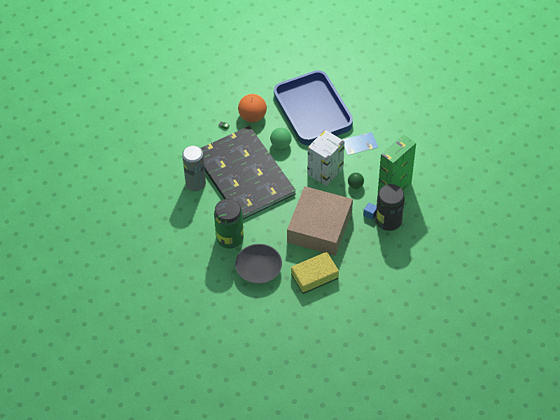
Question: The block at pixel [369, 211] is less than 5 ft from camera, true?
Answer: no

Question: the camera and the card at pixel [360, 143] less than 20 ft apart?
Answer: yes

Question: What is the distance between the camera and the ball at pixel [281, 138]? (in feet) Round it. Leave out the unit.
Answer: 12

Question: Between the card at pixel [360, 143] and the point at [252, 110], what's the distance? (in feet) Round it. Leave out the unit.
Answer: 1

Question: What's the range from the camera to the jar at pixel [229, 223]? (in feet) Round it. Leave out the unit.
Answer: 11

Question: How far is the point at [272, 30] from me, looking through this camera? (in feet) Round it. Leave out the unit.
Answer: 13

